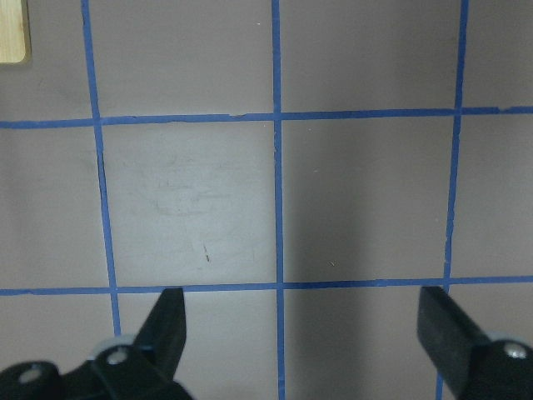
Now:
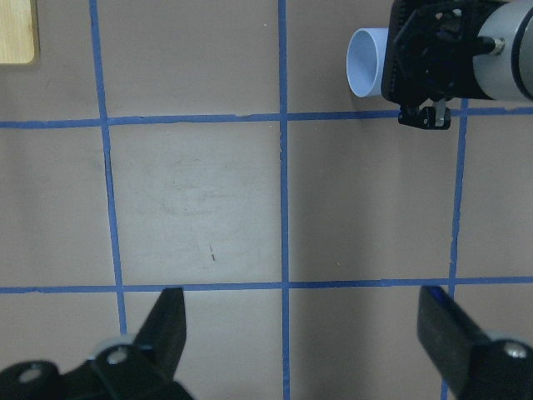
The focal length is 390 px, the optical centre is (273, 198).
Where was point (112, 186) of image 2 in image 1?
[105, 186]
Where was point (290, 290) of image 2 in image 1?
[284, 291]
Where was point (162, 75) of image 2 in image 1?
[155, 75]
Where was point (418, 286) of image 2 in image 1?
[414, 286]
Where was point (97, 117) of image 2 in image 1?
[90, 116]
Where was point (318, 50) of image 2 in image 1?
[312, 50]
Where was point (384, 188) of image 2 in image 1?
[378, 188]
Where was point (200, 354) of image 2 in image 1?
[194, 355]
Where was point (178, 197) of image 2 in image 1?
[172, 198]
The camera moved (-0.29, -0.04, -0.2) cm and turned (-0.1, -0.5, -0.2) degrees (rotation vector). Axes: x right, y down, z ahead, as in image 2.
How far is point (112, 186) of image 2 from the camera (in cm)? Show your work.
In image 1: (105, 186)
Lens distortion: small
With the camera's turn undone = (105, 186) rotated by (0.1, 0.5, 0.2) degrees = (109, 185)
Parallax in x = 109 − 112 = -3 px, too small to triangulate
Estimated depth ≈ 54.0 cm
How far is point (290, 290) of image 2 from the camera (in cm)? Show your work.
In image 1: (284, 291)
Lens distortion: small
With the camera's turn undone = (284, 291) rotated by (0.1, 0.5, 0.2) degrees = (287, 290)
Parallax in x = 287 − 290 = -3 px, too small to triangulate
Estimated depth ≈ 56.8 cm
